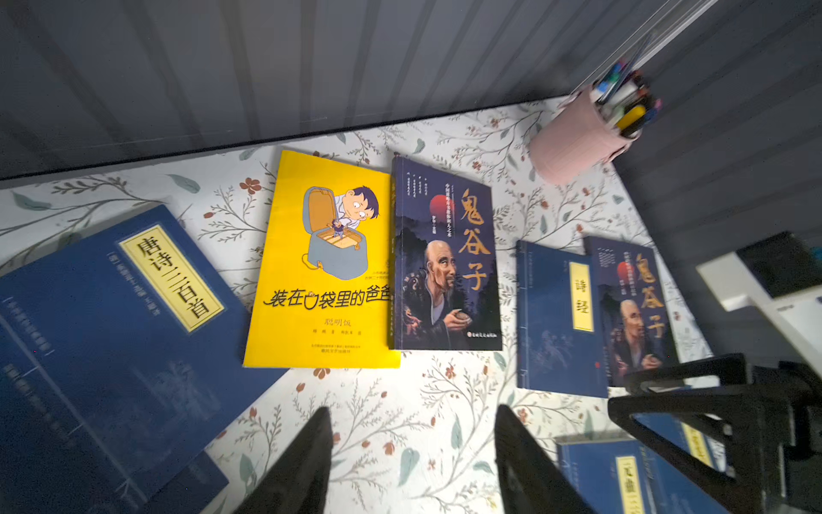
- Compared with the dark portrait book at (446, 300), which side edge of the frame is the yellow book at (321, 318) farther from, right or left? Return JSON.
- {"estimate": "right"}
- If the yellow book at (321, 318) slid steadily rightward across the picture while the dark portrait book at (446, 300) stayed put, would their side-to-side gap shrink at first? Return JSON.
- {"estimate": "yes"}
